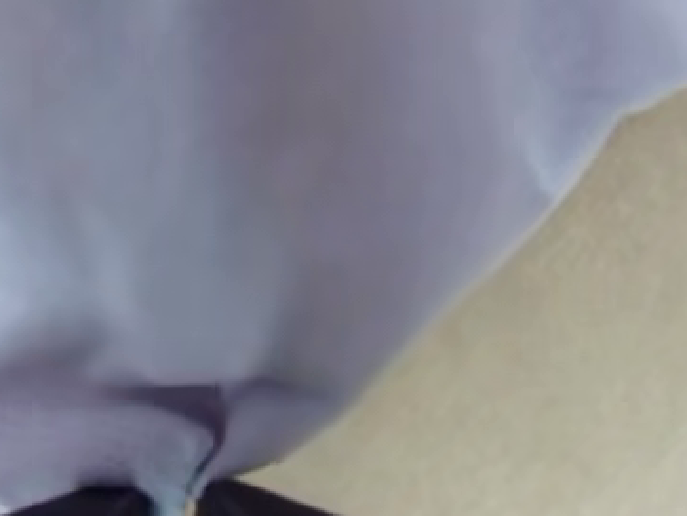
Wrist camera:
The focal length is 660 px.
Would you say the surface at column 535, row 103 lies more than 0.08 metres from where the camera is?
Yes
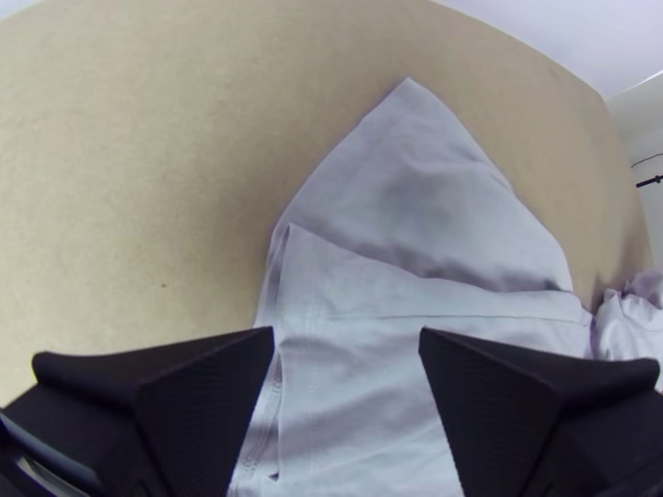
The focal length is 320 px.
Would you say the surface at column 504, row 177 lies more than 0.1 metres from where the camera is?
Yes
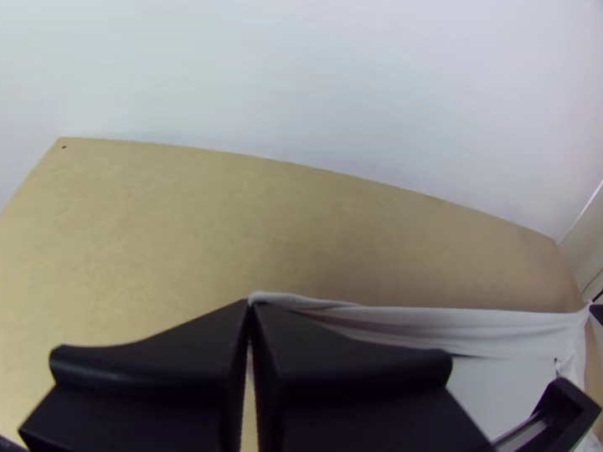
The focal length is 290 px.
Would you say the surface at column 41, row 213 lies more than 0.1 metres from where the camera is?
Yes
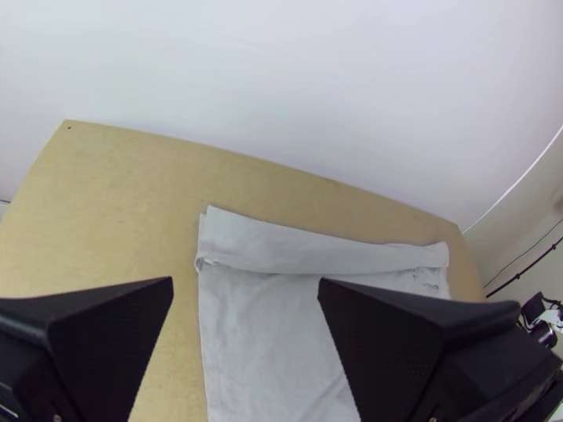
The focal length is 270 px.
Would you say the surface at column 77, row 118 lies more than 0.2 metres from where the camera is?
Yes
